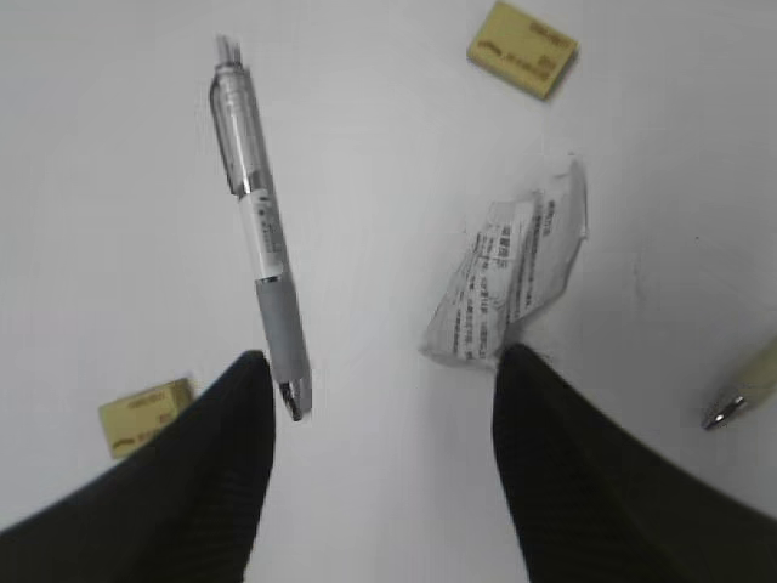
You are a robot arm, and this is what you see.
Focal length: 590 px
The overall length of the grey-grip pen works out to 6 inches.
Weighing the grey-grip pen against the waste paper for camera distance, the nearer is the waste paper.
Straight-line distance, the grey-grip pen at x=256, y=244 to the yellow block at x=522, y=47: 5 inches.
